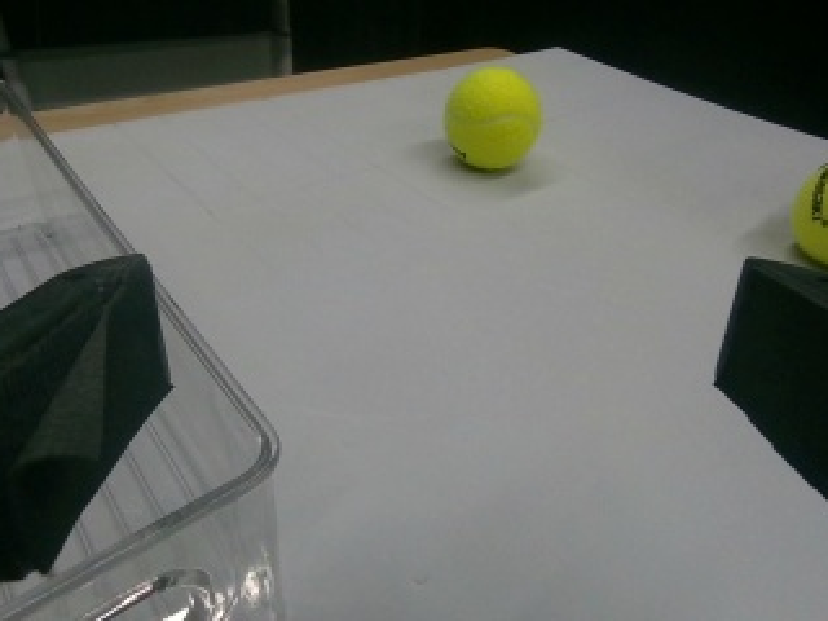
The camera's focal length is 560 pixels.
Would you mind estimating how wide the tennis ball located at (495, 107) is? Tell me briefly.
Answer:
About 62 mm across.
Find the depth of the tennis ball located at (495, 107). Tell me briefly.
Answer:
Approximately 359 mm.
